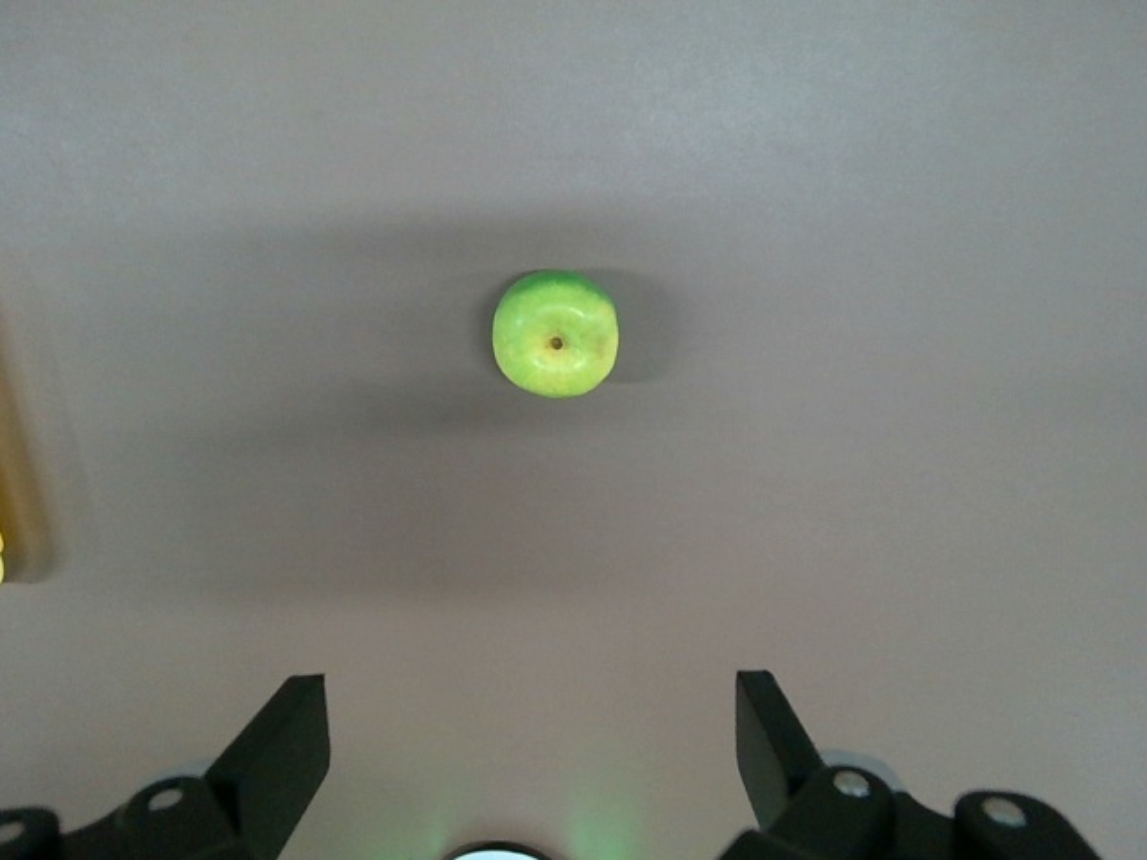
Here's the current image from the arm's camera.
Query: Edge to edge, how wide is the apple? No need to be exact. Spell it out.
Result: eight centimetres
